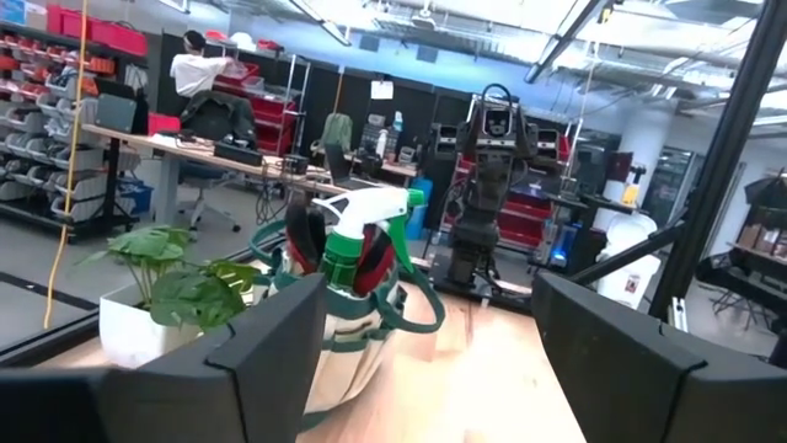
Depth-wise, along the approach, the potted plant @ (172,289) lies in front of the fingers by 20.1 cm.
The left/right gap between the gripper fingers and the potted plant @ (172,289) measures 20.2 cm left.
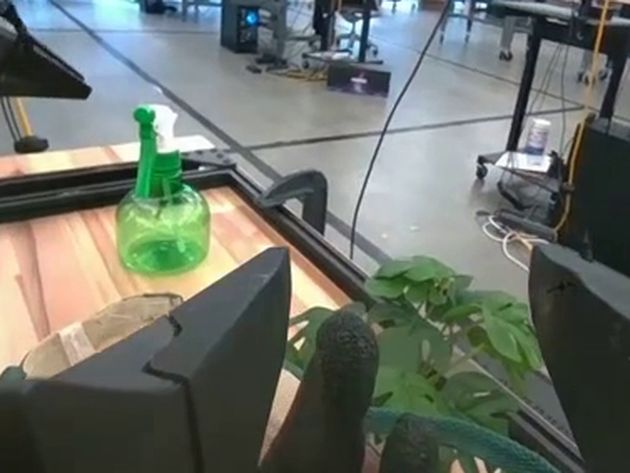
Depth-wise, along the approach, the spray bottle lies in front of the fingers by 35.9 cm.
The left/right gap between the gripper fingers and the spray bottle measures 19.8 cm left.
